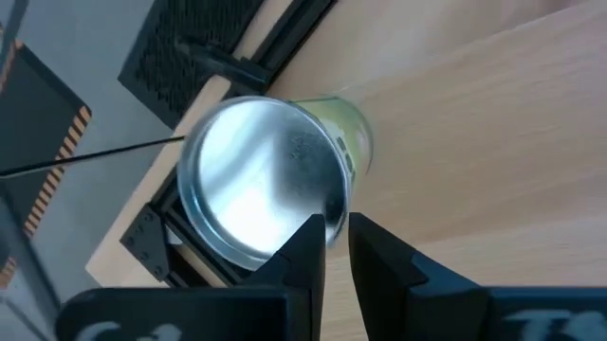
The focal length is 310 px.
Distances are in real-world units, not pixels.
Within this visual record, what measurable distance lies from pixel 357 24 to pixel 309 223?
0.609ft

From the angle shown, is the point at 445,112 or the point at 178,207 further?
the point at 178,207

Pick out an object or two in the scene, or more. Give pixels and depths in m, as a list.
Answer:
- green-labelled can [275,175]: 0.127 m

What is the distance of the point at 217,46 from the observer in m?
0.246

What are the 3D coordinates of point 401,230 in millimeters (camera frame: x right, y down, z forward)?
(65, 39, 210)

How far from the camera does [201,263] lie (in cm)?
31.2

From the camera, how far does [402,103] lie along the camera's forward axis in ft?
0.625

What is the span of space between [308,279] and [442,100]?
16.0cm

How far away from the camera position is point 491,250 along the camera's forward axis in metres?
0.196

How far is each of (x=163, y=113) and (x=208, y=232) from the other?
193 millimetres

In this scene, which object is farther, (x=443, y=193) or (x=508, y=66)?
(x=443, y=193)

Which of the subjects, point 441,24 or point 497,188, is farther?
point 441,24

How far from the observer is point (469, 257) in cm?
20.1

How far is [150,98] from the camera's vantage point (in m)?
0.283

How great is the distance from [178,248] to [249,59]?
0.202 m

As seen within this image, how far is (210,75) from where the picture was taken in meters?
0.256

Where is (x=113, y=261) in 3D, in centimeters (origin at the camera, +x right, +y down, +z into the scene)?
(-22.8, 10.4, 35.9)

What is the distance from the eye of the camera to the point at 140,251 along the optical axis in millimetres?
316
